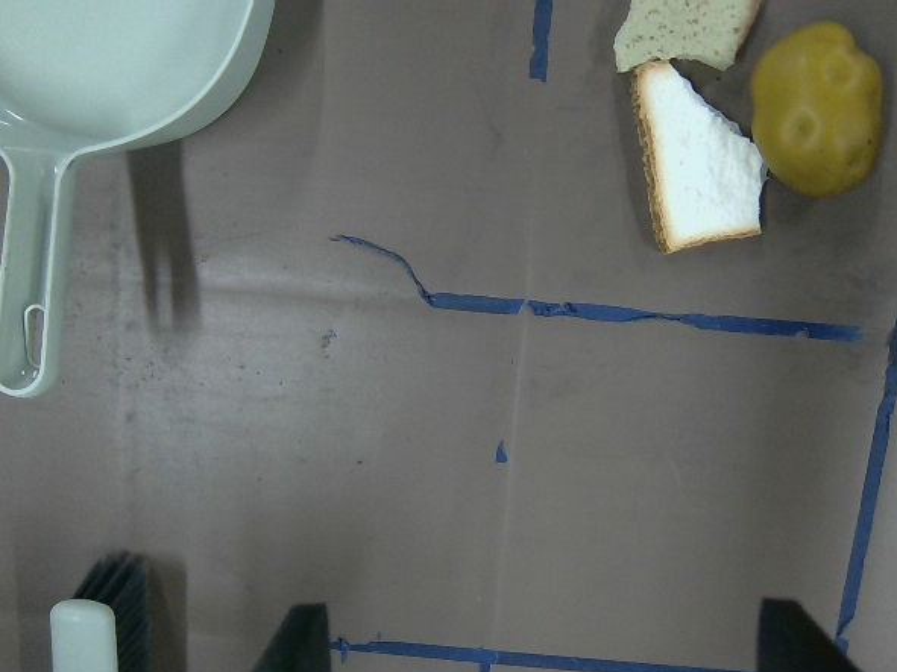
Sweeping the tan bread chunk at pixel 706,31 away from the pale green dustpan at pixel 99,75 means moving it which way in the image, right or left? Right.
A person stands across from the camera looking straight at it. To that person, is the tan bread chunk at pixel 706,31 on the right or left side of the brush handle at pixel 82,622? Left.
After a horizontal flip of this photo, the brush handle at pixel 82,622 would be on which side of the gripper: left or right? Right.
